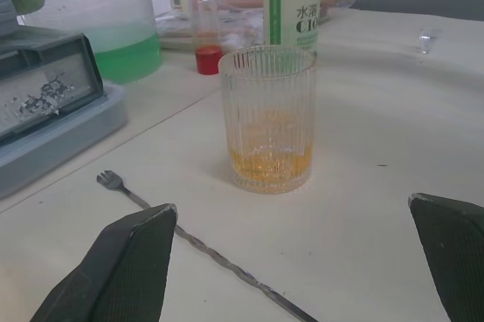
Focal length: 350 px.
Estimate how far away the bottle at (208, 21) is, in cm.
45.9
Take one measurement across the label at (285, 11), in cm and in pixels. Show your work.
Actual size ≈ 6.1 cm
Edges: (265, 11), (319, 11)
Apparent size = 319 - 265 = 54 px
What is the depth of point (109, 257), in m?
0.067
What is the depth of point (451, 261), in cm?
8.0
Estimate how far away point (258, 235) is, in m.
0.235
